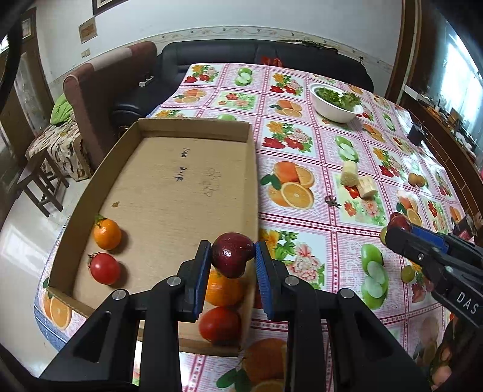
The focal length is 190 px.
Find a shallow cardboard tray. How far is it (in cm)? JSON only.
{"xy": [181, 180], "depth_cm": 24.2}
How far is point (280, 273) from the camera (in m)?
0.088
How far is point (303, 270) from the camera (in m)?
0.176
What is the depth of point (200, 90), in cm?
43.8
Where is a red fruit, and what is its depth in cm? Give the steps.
Pixel: (232, 249)
Opposite edges: (219, 272), (243, 234)
Size in the image = sqrt((243 - 219)**2 + (272 - 234)**2) = 45 px
Actual size ~ 2.8 cm
Distance = focal length * actual size / size in the image = 190 * 2.8 / 45 = 11.8 cm
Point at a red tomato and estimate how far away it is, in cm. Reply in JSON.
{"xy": [104, 267], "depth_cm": 13.7}
